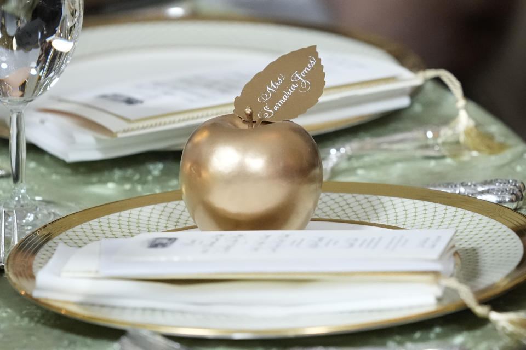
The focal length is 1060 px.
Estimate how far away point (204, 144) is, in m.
0.594
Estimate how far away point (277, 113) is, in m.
0.615
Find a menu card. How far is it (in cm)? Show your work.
Position in the image: (268, 274)
Edges: (38, 274), (449, 268)
Size in the image = sqrt((449 - 38)^2 + (274 - 268)^2) = 411 px
Physical size ≈ 20.3 cm
Distance from the camera = focal length * physical size / size in the image = 1060 * 20.3 / 411 = 52.4 cm
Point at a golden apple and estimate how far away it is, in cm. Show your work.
Position in the image: (250, 175)
Edges: (180, 171), (321, 179)
Size in the image = sqrt((321 - 180)^2 + (179 - 171)^2) = 141 px
Physical size ≈ 7.9 cm
Distance from the camera = focal length * physical size / size in the image = 1060 * 7.9 / 141 = 59.4 cm
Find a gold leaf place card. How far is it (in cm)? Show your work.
Position in the image: (283, 88)
Edges: (239, 116), (320, 63)
Size in the image = sqrt((320 - 239)^2 + (116 - 63)^2) = 97 px
Physical size ≈ 5.7 cm
Distance from the camera = focal length * physical size / size in the image = 1060 * 5.7 / 97 = 62.3 cm
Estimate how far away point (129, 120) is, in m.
0.783
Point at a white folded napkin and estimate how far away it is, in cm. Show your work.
Position in the image: (232, 292)
Edges: (35, 287), (435, 301)
Size in the image = sqrt((435 - 35)^2 + (301 - 287)^2) = 400 px
Physical size ≈ 19.6 cm
Distance from the camera = focal length * physical size / size in the image = 1060 * 19.6 / 400 = 51.9 cm
